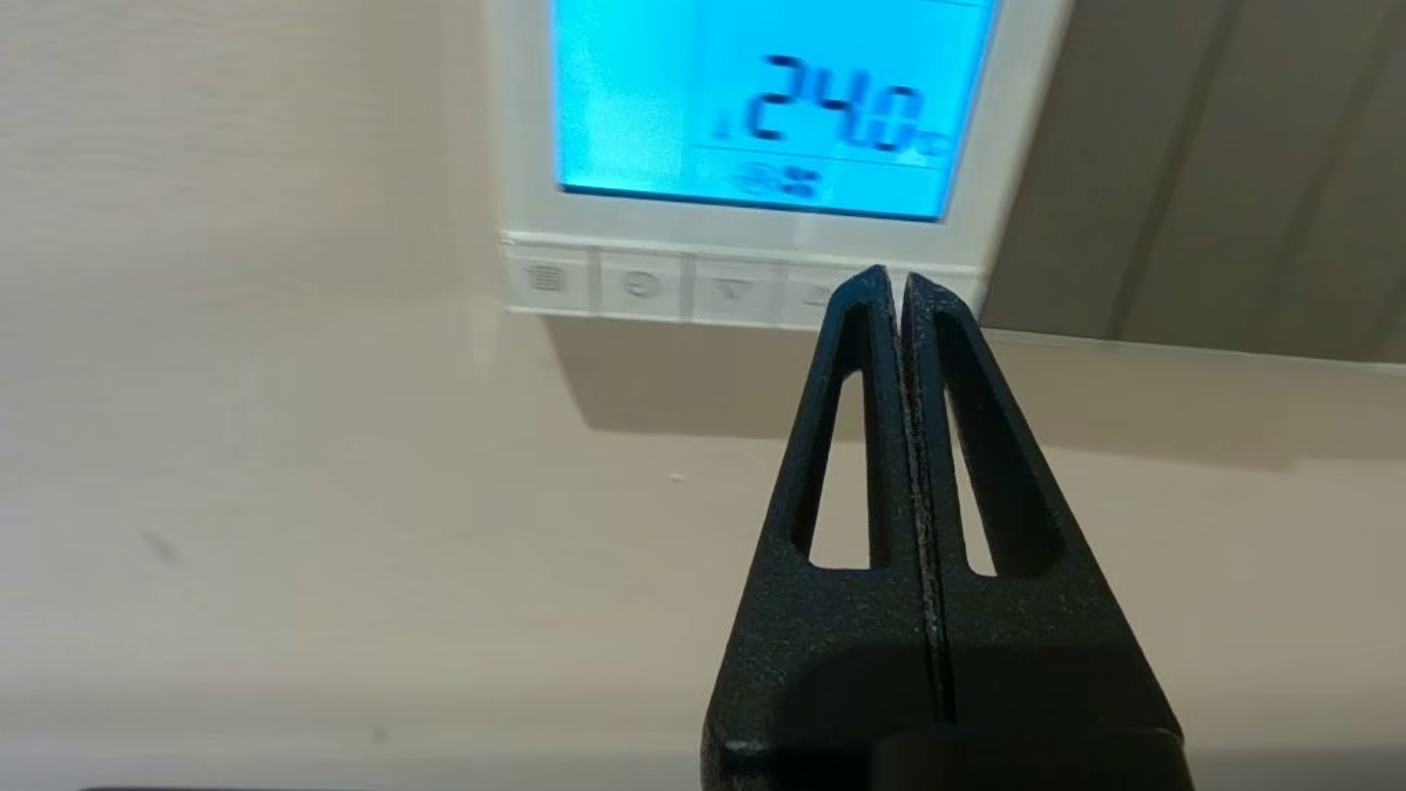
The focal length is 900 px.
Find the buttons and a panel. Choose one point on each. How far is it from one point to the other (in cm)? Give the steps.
Buttons: pixel (732, 293), depth: about 15.9 cm
Panel: pixel (783, 41), depth: about 13.4 cm
Gap across the image: about 3.8 cm
Depth gap = 15.9 - 13.4 = 2.5 cm
Straight-line distance = sqrt(gap across the image^2 + depth gap^2) = sqrt(3.8^2 + 2.5^2) = 4.5 cm
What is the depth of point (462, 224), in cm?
16.3
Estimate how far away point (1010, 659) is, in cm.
7.4
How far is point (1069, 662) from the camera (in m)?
0.074
